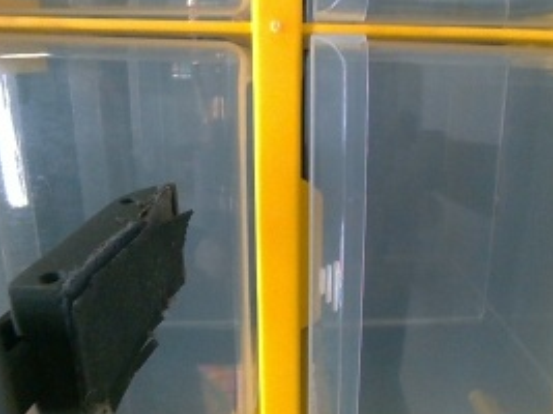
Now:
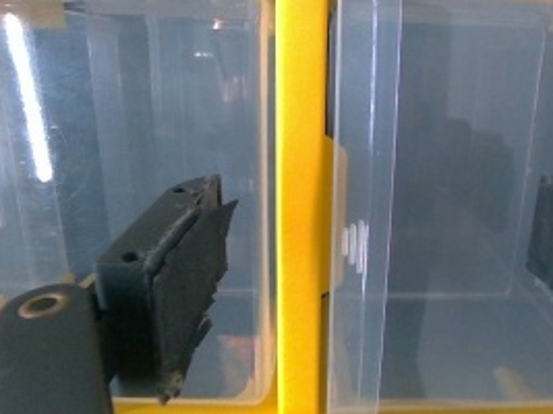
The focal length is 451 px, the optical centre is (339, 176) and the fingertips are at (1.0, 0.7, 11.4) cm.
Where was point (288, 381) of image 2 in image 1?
[270, 413]
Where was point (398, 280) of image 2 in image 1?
[375, 311]
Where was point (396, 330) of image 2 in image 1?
[374, 359]
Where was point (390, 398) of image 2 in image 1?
out of view
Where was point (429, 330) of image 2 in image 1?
[408, 357]
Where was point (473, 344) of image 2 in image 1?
[448, 369]
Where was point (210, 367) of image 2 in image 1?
[191, 400]
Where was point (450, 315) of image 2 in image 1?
[426, 341]
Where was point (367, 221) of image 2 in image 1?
[341, 257]
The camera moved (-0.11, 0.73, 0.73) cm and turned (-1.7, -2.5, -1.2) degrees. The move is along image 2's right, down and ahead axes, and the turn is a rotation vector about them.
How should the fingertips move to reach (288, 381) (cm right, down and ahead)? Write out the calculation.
Same point in image 1: (270, 413)
Lens distortion: small
With the camera's turn undone = (270, 413) rotated by (1.7, 2.5, 1.2) degrees = (286, 394)
Disparity in y = 394 - 381 = 13 px
Pixels from centre = 394 - 176 = 218 px
Depth = (focal length × move down - pixels from centre × move ahead) / disparity = (451 × 0.73 - 218 × 0.73) / 13 = (329.23 - 159.14) / 13 = 170.09 / 13 = 13.1 cm
Right of the camera = (x - centre x) × depth / focal length = (288 - 339) × 13.1 / 451 = -1.5 cm
Down from the camera = (y - centre y) × depth / focal length = (381 - 176) × 13.1 / 451 = 6.0 cm
Offset = (right, down, depth) - fingertips = (-1.5, 6.0, 13.1) - (1.0, 0.7, 11.4) = (-2.5, 5.3, 1.7) cm
Would the fingertips close on that exact spot? no
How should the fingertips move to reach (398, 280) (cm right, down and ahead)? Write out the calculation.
Same point in image 1: (375, 311)
Lens distortion: small
With the camera's turn undone = (375, 311) rotated by (1.7, 2.5, 1.2) degrees = (392, 298)
Disparity in y = 298 - 280 = 18 px
Pixels from centre = 298 - 176 = 122 px
Depth = (focal length × move down - pixels from centre × move ahead) / disparity = (451 × 0.73 - 122 × 0.73) / 18 = (329.23 - 89.06) / 18 = 240.17 / 18 = 13.3 cm
Right of the camera = (x - centre x) × depth / focal length = (398 - 339) × 13.3 / 451 = 1.7 cm
Down from the camera = (y - centre y) × depth / focal length = (280 - 176) × 13.3 / 451 = 3.1 cm
Offset = (right, down, depth) - fingertips = (1.7, 3.1, 13.3) - (1.0, 0.7, 11.4) = (0.7, 2.4, 1.9) cm
Would the fingertips close on that exact spot? no
